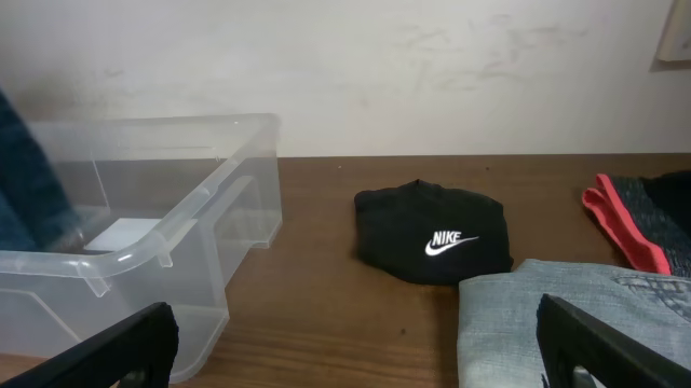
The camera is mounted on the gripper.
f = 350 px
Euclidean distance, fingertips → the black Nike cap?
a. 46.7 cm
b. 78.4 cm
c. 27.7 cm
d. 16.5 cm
c

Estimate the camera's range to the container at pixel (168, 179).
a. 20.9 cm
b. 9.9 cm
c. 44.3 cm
c

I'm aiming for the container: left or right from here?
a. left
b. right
a

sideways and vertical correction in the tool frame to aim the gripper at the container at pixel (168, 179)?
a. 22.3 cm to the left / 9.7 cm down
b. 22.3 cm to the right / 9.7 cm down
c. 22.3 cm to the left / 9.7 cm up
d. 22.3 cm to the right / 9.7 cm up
a

